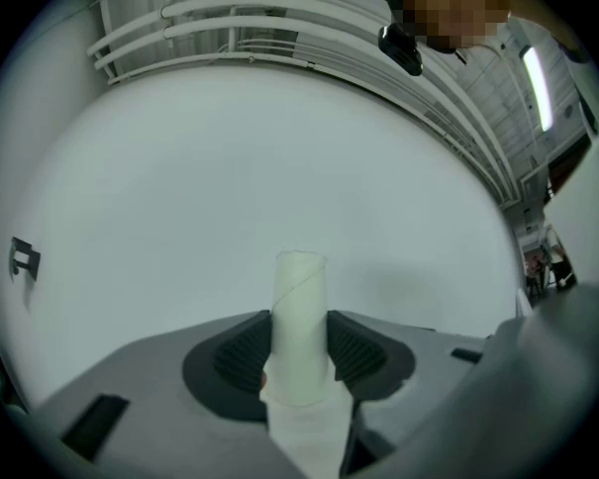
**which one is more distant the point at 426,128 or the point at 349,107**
The point at 426,128.

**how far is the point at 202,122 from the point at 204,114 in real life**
2.4 in.

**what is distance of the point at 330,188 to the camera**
14.6 in.

